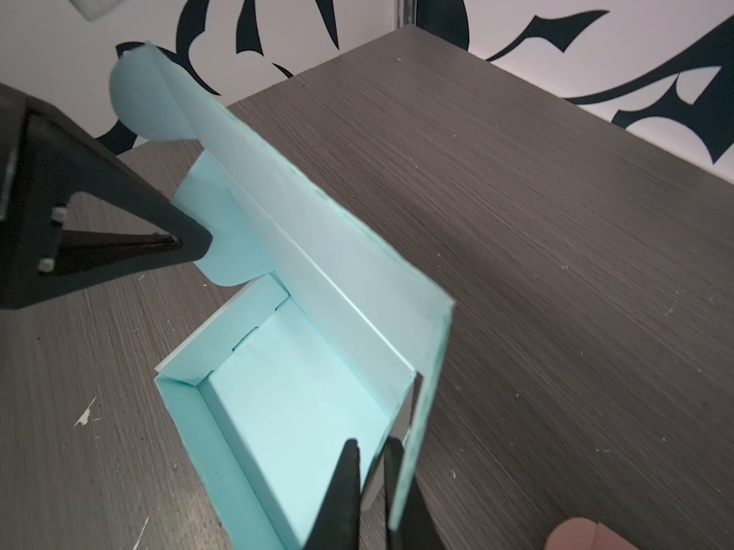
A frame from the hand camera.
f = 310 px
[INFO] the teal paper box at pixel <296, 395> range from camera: 9.3 inches.
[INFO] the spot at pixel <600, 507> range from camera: 7.4 inches.
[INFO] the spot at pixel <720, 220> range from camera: 11.4 inches.
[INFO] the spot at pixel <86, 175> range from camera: 4.6 inches.
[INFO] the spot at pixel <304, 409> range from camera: 9.1 inches.
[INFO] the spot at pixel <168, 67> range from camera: 4.6 inches.
